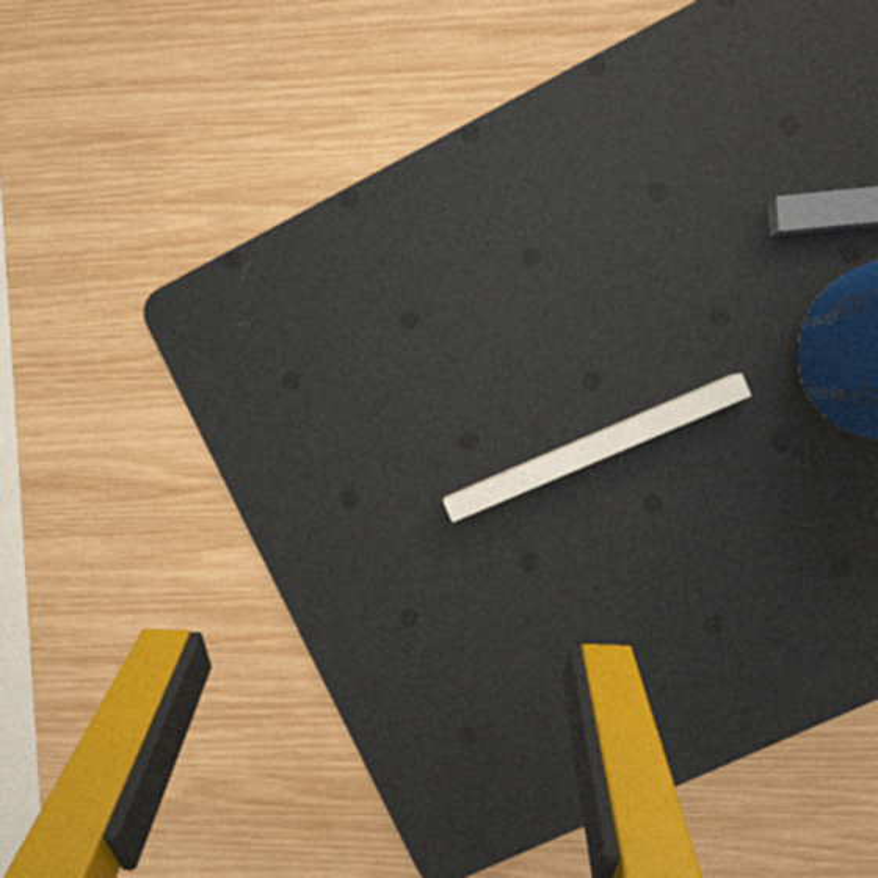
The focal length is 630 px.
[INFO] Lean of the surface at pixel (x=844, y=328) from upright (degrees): 0
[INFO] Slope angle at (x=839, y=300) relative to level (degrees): 90
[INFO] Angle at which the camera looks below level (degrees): 86
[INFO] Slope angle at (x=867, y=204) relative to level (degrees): 0
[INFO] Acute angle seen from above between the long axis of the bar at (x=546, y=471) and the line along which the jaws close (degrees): 25
